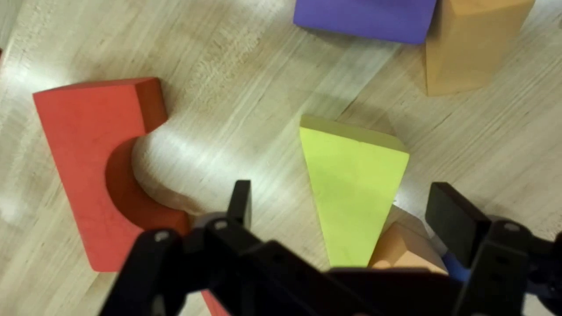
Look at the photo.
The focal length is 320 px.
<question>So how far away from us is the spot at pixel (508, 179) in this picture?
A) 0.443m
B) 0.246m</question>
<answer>B</answer>
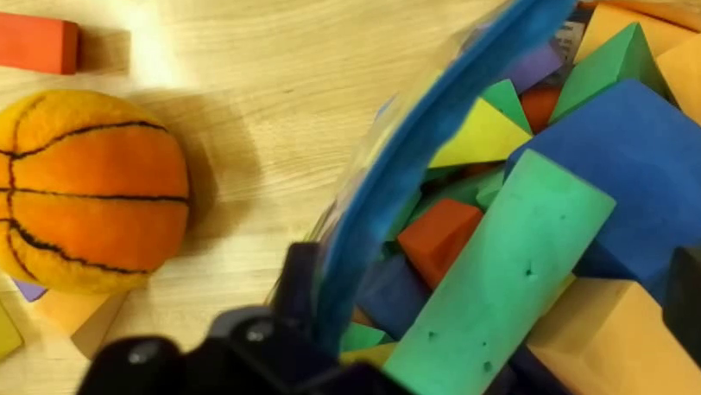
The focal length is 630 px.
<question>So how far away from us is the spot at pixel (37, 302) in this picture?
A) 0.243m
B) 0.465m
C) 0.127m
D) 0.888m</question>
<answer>B</answer>
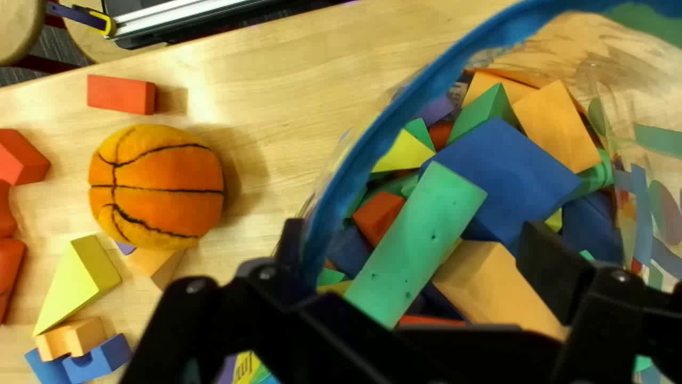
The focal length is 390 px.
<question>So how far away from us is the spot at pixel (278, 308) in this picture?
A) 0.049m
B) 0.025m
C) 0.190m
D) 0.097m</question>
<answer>D</answer>
